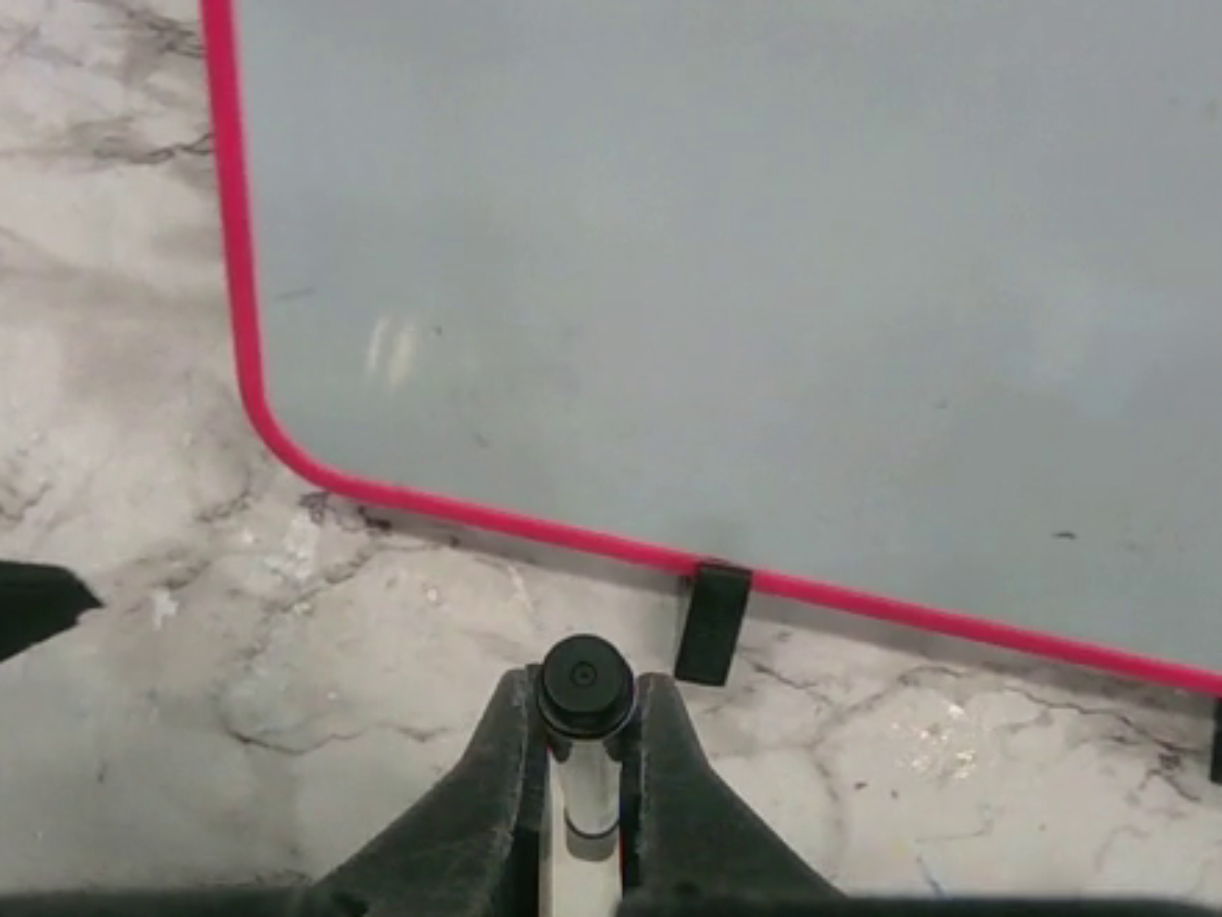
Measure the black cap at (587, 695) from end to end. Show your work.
True size ≈ 1.2 cm
Endpoints: (587, 634), (587, 737)
Size in the image = 737 − 634 = 103 px
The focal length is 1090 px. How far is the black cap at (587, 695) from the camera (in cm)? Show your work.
Depth = focal length × true size ÷ size in the image = 1090 × 1.2 ÷ 103 = 12.7 cm
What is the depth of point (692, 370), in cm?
22.4
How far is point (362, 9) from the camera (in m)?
0.188
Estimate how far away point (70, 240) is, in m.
0.292
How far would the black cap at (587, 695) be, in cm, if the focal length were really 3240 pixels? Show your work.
Depth = focal length × true size ÷ size in the image = 3240 × 1.2 ÷ 103 = 37.7 cm
